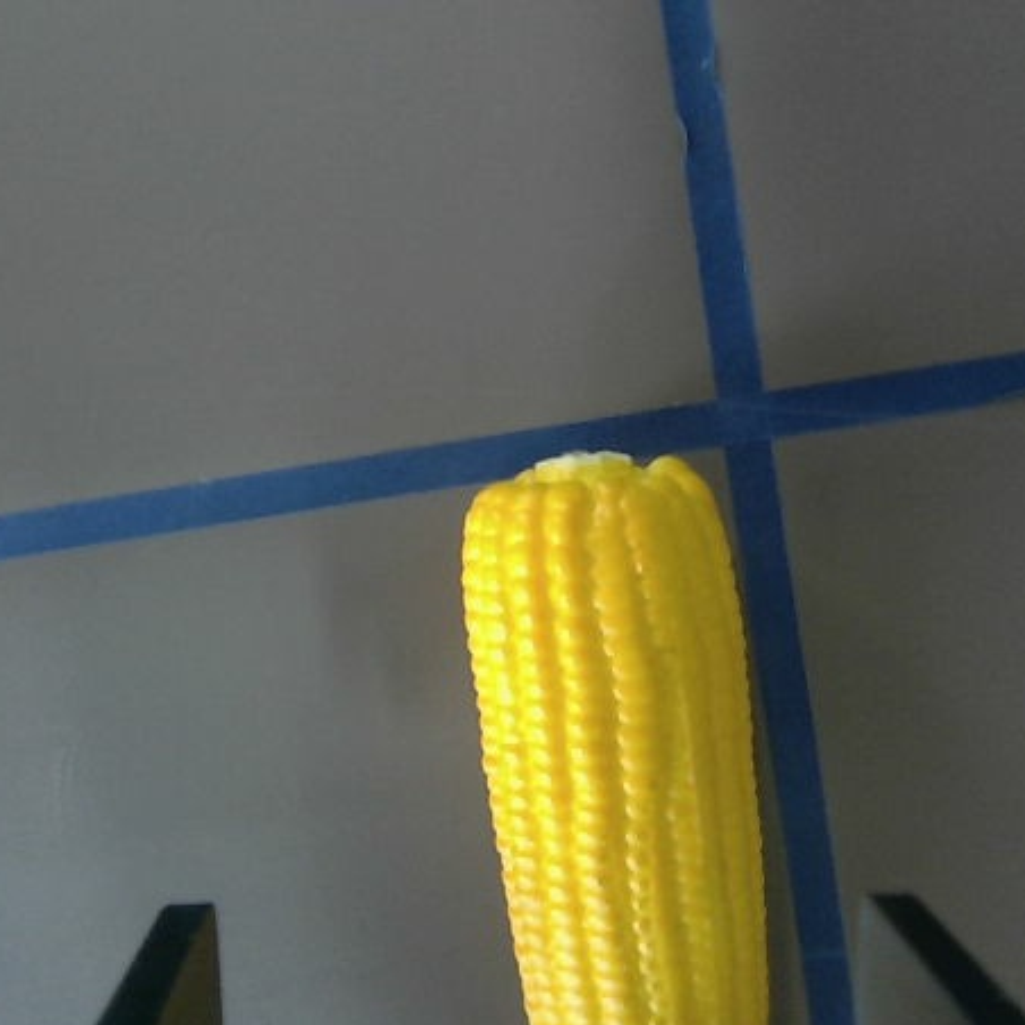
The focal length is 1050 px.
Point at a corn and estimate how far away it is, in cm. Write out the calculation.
Location: (606, 633)
Endpoints: (489, 788), (751, 762)
Span in pixels = √((751 − 489)² + (788 − 762)²) = 263 px
Actual span ≈ 4.9 cm
Depth = focal length × actual span / span in pixels = 1050 × 4.9 / 263 = 19.6 cm
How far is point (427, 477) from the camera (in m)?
0.224
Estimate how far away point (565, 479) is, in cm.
18.5
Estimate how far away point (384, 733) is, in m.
0.229
